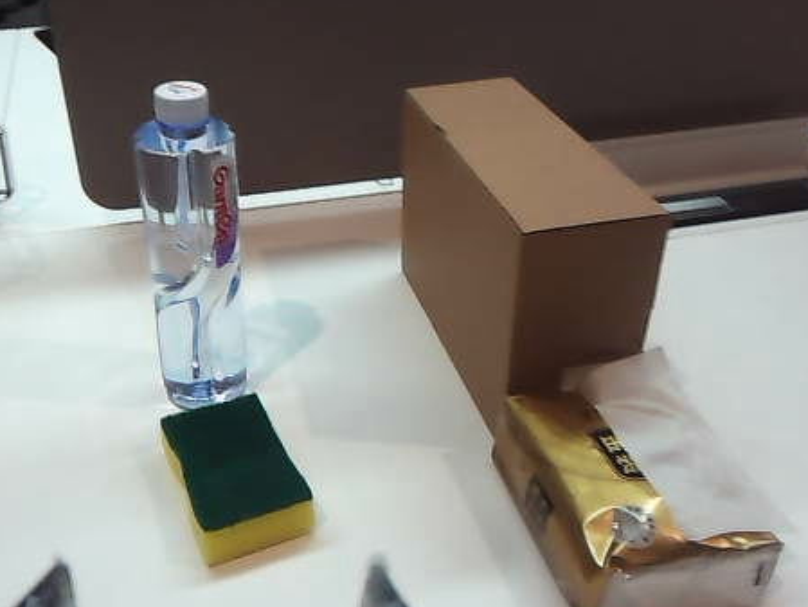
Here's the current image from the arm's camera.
farthest of the tissue pack located at column 630, row 573 and the sponge located at column 251, row 499:
the sponge
the sponge located at column 251, row 499 width:
6.7cm
range the tissue pack located at column 630, row 573 to the sponge located at column 251, row 499:
20.9cm
